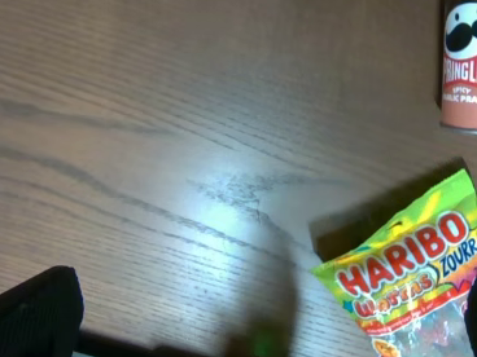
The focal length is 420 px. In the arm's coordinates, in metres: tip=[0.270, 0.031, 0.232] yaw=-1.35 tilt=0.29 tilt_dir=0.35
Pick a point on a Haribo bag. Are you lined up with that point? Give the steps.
Haribo bag: pixel (398, 282)
Where the gripper would land: (280, 133)
Error right in the picture ≈ 0.094 m
Error up in the picture ≈ -0.110 m
Picture right, in the arm's axes = (cos(yaw), sin(yaw)) = (cos(-1.35), sin(-1.35)) = (0.219, -0.976)
Picture up, in the arm's axes = (-sin(yaw), cos(yaw)) = (0.976, 0.219)
Move = error right × picture right + error up × picture up = 0.094 × (0.219, -0.976) + (-0.110) × (0.976, 0.219) = (-0.087, -0.116) m
New position = tip + move = (0.270, 0.031) + (-0.087, -0.116) = (0.183, -0.085) m
Length of the move = √((-0.087)² + (-0.116)²) = 0.145 m
Lined up (within 0.02 m)? 0.145 ≥ 0.02, so no
